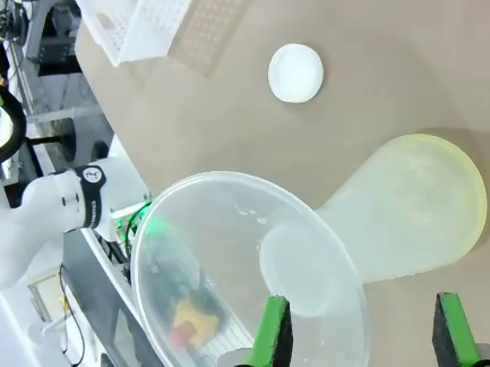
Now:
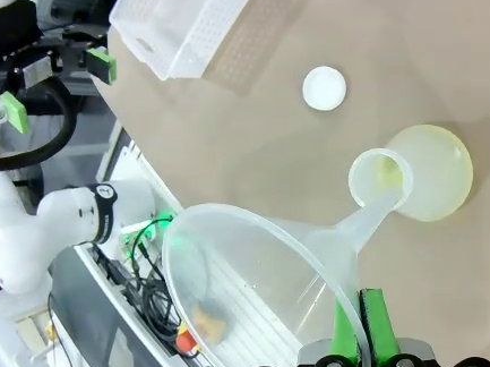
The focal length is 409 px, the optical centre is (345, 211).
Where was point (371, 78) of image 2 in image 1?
[356, 60]
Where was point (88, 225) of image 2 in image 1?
[73, 214]
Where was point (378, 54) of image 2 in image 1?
[366, 27]
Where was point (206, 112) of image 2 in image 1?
[173, 96]
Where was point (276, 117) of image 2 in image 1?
[243, 107]
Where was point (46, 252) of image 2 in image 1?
[26, 247]
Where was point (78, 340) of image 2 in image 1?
[88, 313]
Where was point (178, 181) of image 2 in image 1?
[150, 174]
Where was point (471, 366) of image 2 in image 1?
on the gripper
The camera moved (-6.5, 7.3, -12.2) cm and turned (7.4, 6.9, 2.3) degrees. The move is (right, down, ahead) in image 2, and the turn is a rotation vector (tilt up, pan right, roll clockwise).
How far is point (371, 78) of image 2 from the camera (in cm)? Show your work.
In image 1: (356, 60)
Lens distortion: too large to triangulate
Depth ≈ 45.8 cm
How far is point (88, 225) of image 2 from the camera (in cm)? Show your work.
In image 1: (73, 214)
Lens distortion: too large to triangulate
Depth ≈ 66.8 cm
